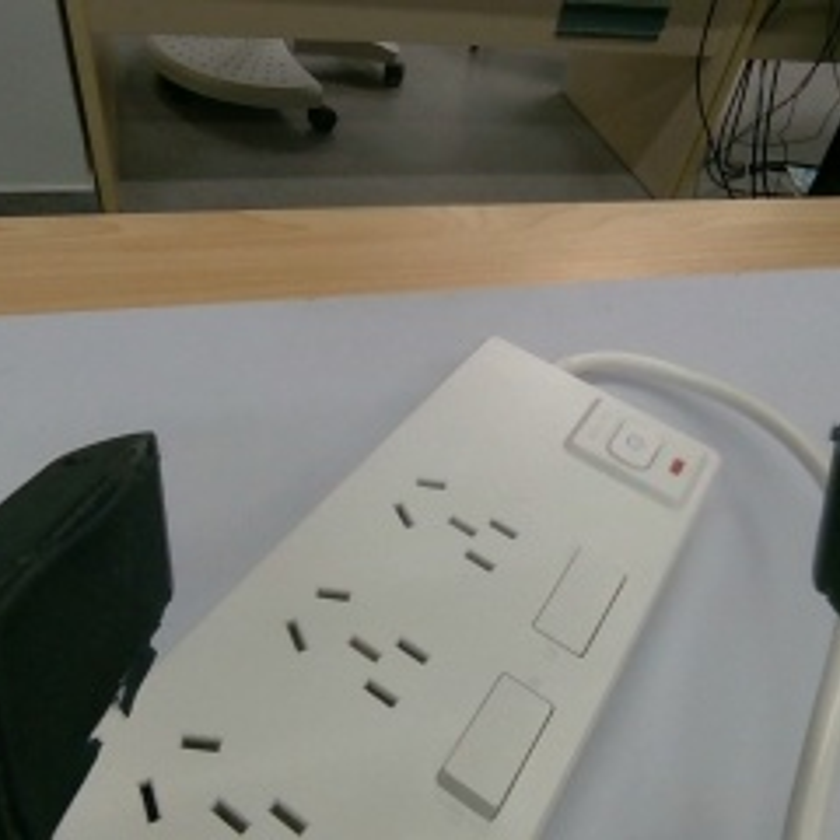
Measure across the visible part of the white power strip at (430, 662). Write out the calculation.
Real size ≈ 8.5 cm
Edge pixels: (252, 573), (584, 739)
Size in the image = √((584 - 252)² + (739 - 573)²) = 371 px
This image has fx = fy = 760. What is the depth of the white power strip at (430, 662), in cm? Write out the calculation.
Distance = focal length · real size / size in the image = 760 · 8.5 / 371 = 17.4 cm
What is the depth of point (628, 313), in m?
0.320
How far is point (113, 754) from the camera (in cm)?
15.0
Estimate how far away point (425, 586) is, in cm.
18.7
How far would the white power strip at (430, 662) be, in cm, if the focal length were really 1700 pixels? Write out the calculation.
Distance = focal length · real size / size in the image = 1700 · 8.5 / 371 = 38.9 cm
